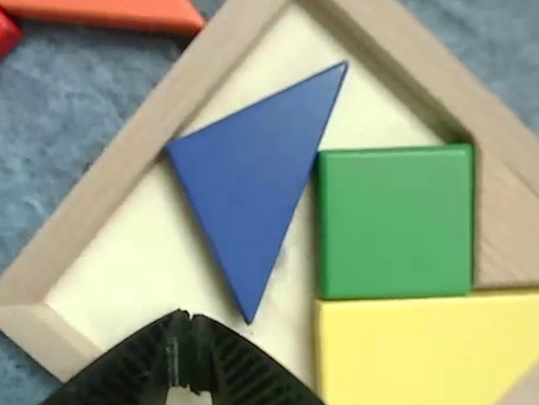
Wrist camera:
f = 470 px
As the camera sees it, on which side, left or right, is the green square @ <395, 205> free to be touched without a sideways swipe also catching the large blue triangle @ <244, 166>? Right.
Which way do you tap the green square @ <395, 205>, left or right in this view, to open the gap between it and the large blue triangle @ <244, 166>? Right.
